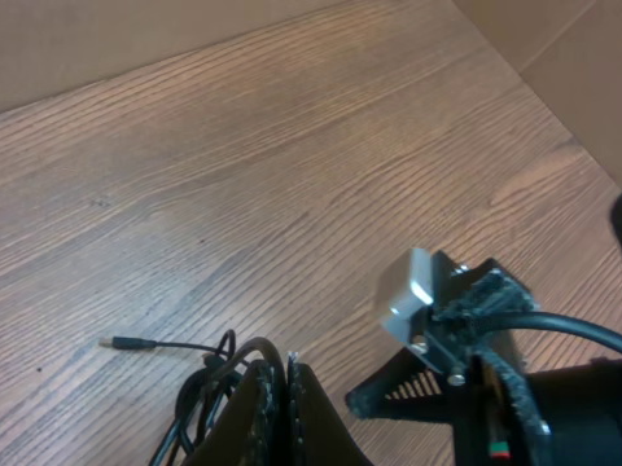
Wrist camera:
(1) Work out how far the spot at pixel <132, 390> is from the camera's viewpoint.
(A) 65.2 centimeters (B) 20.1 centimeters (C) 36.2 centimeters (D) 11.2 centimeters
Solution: C
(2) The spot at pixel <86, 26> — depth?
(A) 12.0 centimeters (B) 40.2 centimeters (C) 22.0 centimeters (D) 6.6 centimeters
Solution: B
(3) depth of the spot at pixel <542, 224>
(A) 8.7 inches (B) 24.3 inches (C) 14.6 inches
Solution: B
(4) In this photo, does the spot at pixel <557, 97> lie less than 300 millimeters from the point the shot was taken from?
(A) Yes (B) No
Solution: B
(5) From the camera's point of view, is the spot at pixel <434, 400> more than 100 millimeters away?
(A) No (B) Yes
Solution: B
